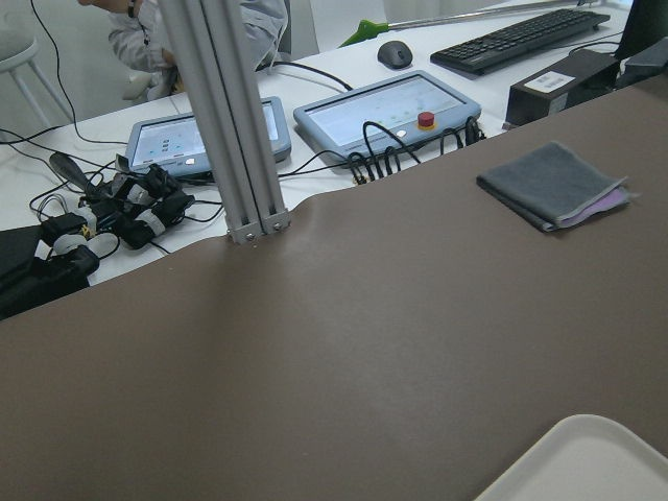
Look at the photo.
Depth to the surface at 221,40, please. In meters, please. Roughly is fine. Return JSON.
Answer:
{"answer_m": 0.40}
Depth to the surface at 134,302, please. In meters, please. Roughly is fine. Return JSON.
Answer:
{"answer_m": 0.48}
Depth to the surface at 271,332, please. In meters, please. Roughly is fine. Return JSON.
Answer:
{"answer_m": 0.44}
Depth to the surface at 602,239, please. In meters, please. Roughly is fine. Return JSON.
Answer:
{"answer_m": 0.47}
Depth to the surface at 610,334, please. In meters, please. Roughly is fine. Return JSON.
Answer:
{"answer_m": 0.40}
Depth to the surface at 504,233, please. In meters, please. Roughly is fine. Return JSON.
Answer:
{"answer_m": 0.49}
